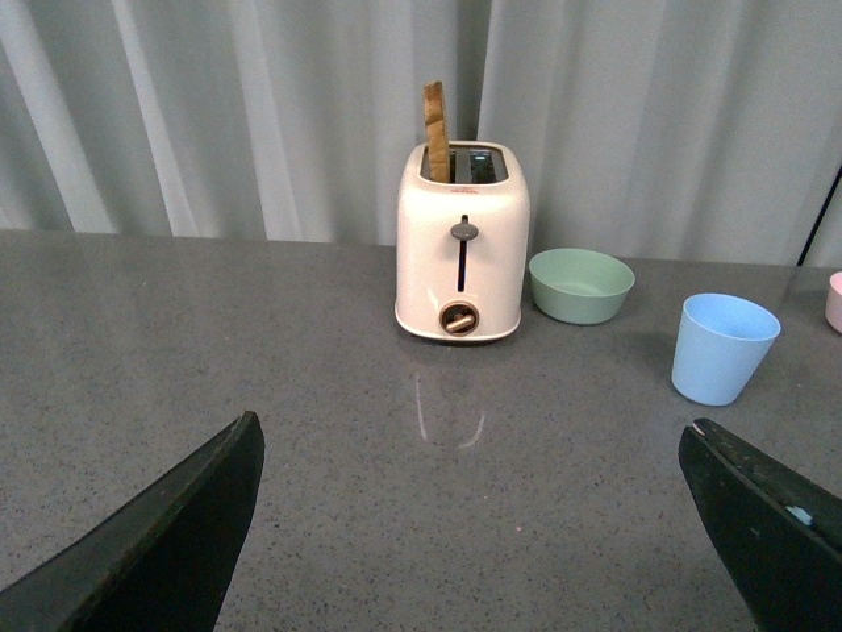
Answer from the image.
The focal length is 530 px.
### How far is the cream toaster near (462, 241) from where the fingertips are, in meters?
0.389

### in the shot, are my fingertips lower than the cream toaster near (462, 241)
yes

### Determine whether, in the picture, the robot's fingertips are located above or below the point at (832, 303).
below

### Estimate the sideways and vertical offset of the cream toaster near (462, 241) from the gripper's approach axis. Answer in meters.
0.030 to the right, 0.105 down

